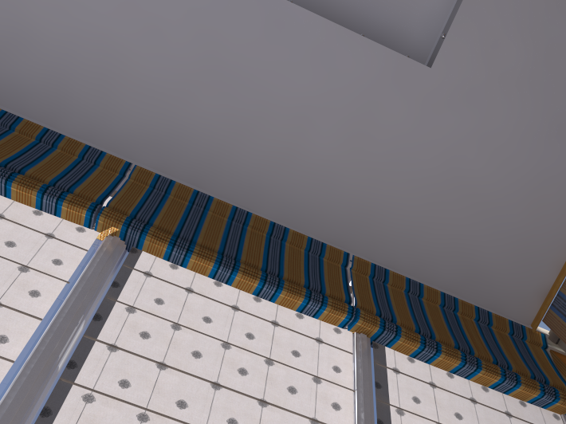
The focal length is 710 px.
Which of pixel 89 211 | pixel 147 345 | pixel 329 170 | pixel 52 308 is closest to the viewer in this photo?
pixel 147 345

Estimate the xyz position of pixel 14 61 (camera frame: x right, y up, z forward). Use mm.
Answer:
(-1656, 925, 4499)

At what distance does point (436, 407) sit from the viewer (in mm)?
3805

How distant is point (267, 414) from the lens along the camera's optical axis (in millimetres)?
3240

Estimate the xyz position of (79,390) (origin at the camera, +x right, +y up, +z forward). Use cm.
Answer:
(-84, -74, 292)

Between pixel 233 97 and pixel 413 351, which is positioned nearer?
pixel 413 351

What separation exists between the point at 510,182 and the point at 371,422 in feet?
6.88

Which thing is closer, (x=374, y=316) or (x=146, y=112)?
(x=374, y=316)

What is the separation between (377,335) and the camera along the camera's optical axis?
406cm

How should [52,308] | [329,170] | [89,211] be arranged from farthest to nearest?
[52,308], [329,170], [89,211]

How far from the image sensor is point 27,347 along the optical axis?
5870 millimetres

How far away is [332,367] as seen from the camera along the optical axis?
12.3 feet

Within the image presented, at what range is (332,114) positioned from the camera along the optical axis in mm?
4606

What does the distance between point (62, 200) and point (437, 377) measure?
2325mm

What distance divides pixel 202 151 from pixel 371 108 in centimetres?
113

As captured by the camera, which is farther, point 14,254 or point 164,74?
point 164,74

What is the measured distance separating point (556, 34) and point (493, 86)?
500 millimetres

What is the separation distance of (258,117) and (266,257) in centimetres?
95

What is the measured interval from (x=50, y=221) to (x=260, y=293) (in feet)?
3.94

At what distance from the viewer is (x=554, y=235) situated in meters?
4.82

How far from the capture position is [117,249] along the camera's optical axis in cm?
386

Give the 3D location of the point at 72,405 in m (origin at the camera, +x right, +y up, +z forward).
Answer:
(-0.84, -0.78, 2.84)

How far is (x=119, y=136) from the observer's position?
461 cm
